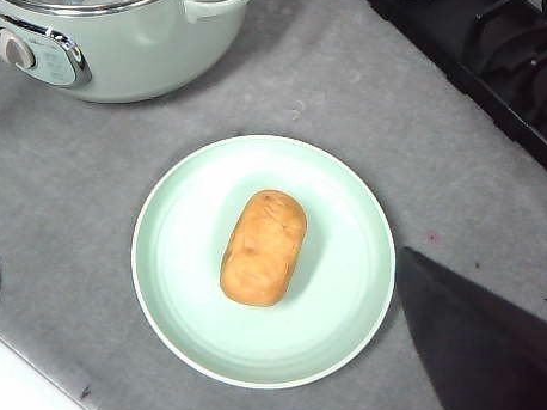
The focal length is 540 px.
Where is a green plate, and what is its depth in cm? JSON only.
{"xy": [287, 344], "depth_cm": 39.5}
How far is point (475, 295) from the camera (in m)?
0.100
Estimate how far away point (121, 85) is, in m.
0.474
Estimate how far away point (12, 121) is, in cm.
52.9
